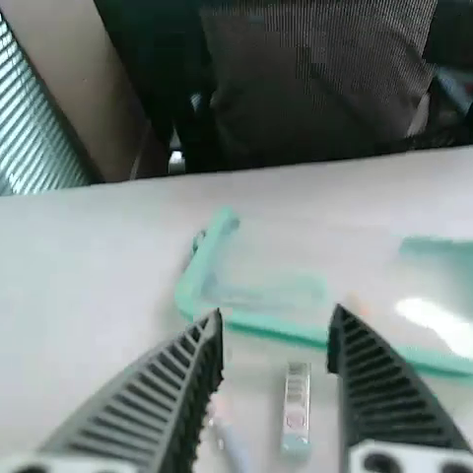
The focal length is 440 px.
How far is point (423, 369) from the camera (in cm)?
27.2
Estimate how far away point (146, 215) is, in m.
0.42
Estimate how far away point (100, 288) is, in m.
0.36
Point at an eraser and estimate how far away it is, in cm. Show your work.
Position in the image: (296, 422)
Endpoints: (283, 410), (310, 410)
Size in pixels = 310 - 283 = 27 px
Real size ≈ 1.5 cm
Distance = focal length · real size / size in pixels = 440 · 1.5 / 27 = 24.4 cm
